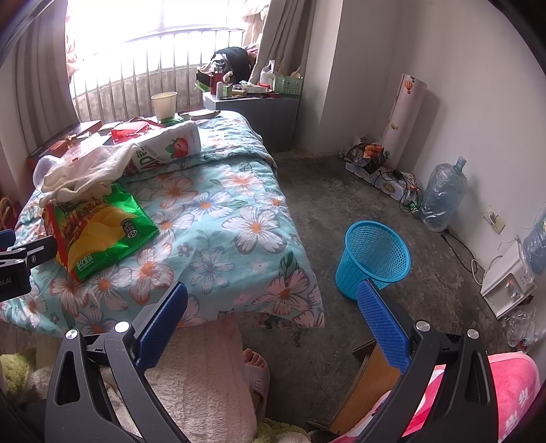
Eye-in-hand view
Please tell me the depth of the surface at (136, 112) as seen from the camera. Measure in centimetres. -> 180.4
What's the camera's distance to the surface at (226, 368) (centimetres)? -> 20.4
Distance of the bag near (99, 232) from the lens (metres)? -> 0.197
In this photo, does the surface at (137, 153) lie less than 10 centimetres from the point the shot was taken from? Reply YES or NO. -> NO
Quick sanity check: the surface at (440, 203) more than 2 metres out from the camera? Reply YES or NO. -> NO
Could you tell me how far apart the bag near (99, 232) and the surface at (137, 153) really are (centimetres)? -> 15.4
